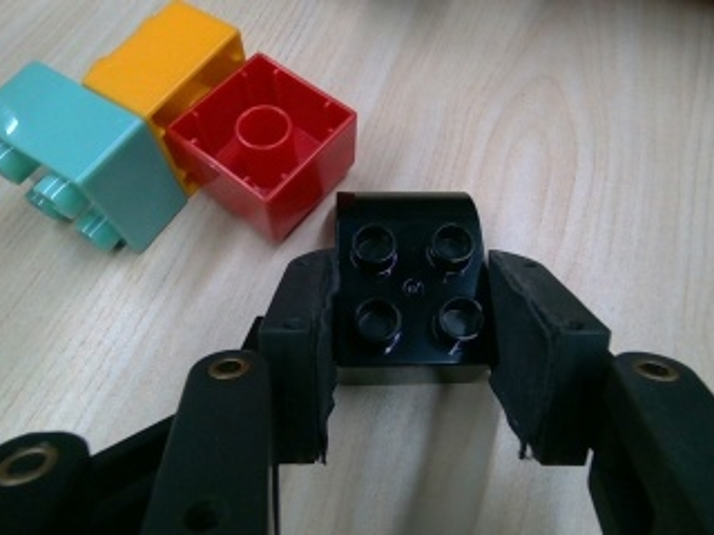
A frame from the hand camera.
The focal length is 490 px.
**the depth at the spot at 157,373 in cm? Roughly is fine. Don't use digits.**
Eleven centimetres.

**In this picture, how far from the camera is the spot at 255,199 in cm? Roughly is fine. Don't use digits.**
Eleven centimetres.

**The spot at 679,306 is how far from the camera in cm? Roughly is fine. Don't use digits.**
Twelve centimetres.

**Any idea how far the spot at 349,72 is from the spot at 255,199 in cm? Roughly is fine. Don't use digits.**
Seven centimetres.

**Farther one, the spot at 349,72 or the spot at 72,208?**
The spot at 349,72.

